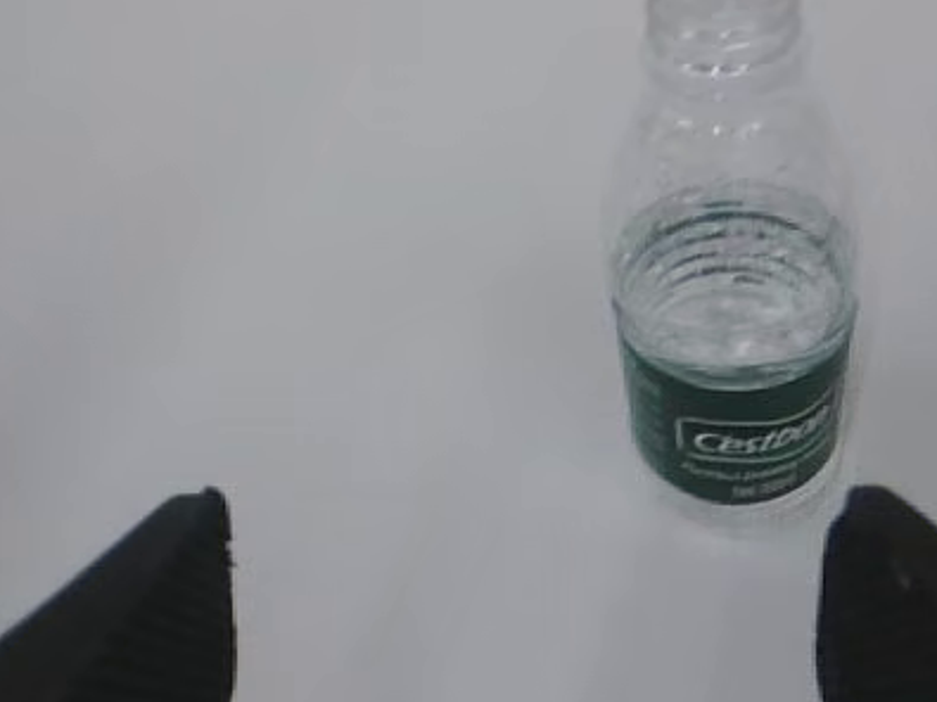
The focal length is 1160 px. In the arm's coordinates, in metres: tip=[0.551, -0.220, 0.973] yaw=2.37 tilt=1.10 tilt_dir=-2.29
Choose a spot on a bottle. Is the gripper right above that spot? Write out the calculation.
Bottle: at (738, 292)
Going straight down, the gripper lands: below the picture
Offset right in the picture ≈ 0.043 m
Offset up in the picture ≈ 0.106 m
Picture right, in the arm's axes = (cos(yaw), sin(yaw)) = (cos(2.37), sin(2.37)) = (-0.717, 0.697)
Picture up, in the arm's axes = (-sin(yaw), cos(yaw)) = (-0.697, -0.717)
Move = offset right * picture right + offset up * picture up = 0.043 * (-0.717, 0.697) + 0.106 * (-0.697, -0.717) = (-0.105, -0.046) m
Target = tip + move = (0.551, -0.220) + (-0.105, -0.046) = (0.446, -0.266) m
Distance to move = sqrt((-0.105)^2 + (-0.046)^2) = 0.115 m
Lined up (within 0.02 m)? 0.115 >= 0.02, so no
